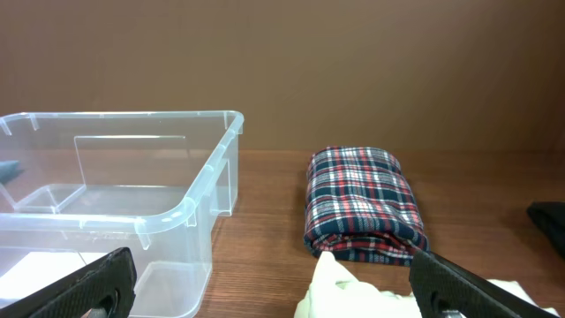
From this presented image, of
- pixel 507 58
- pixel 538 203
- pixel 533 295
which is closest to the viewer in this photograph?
pixel 533 295

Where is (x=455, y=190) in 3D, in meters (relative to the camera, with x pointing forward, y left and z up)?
(0.476, -0.294, -0.054)

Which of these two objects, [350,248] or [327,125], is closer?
[350,248]

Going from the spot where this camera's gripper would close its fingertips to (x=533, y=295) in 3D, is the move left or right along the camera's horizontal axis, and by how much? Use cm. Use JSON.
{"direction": "right", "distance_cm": 26.3}

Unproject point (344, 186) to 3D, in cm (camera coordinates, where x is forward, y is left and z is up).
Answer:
(39.1, -8.8, -3.9)

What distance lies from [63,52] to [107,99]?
0.381ft

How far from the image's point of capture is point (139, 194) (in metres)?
0.48

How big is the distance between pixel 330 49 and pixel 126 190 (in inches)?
17.72

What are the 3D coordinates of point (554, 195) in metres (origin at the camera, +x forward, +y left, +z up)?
(0.454, -0.439, -0.060)

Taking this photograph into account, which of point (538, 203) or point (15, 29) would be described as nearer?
point (538, 203)

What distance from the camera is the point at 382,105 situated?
583 millimetres

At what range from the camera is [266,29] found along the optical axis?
0.53 m

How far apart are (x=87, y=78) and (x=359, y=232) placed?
61.5cm

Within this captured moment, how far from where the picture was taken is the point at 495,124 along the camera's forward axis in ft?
1.92

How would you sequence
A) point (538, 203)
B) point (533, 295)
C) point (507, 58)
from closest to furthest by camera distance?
point (533, 295) < point (538, 203) < point (507, 58)

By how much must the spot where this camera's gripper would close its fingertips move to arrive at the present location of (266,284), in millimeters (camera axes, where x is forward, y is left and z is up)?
(220, 15, -105)

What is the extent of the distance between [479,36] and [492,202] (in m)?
0.30

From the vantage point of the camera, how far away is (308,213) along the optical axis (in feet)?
1.22

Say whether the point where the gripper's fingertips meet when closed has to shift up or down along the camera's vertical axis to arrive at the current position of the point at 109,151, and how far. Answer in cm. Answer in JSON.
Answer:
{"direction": "up", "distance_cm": 4.6}

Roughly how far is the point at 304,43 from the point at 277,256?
38.7 centimetres

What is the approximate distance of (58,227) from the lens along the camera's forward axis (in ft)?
0.75

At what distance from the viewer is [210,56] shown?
55.8 cm

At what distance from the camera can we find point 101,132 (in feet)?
1.53

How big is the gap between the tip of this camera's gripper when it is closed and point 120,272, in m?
0.05

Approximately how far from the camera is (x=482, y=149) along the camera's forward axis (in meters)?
0.61

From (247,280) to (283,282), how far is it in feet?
0.13
